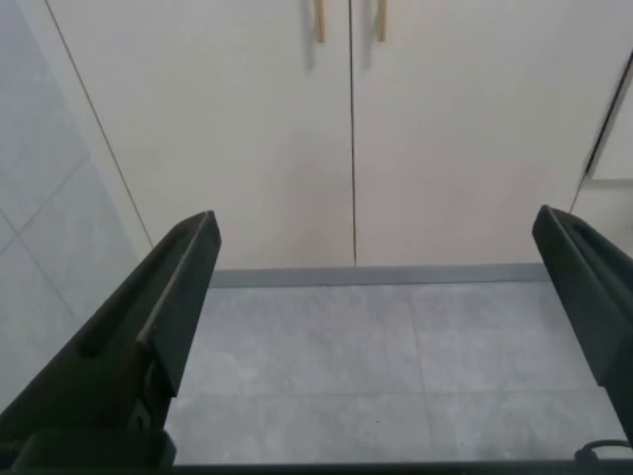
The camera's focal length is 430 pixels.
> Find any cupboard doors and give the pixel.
(343, 119)
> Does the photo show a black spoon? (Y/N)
N
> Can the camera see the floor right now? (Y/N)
Y
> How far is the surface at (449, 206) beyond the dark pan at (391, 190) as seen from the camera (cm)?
I don't see any dark pan in this image.
